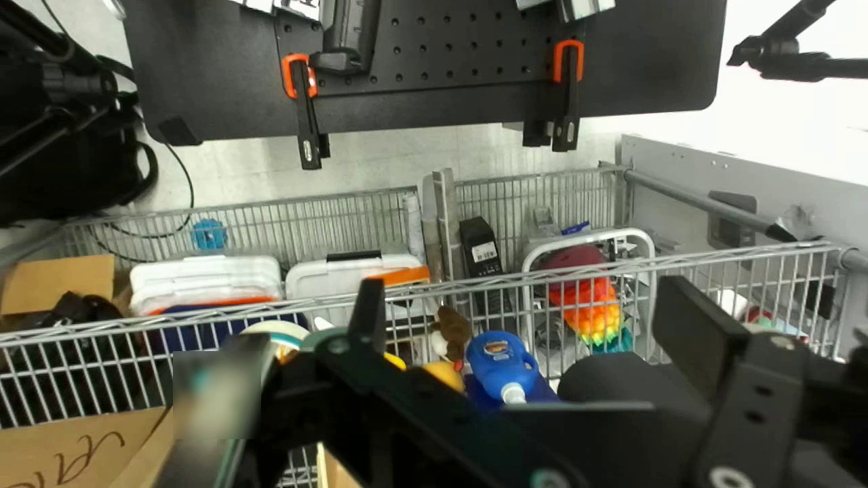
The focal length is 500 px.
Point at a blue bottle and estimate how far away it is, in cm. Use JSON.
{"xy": [504, 364], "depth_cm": 57.3}
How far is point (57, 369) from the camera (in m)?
0.599
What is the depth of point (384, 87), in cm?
49.6
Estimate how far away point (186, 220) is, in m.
1.229
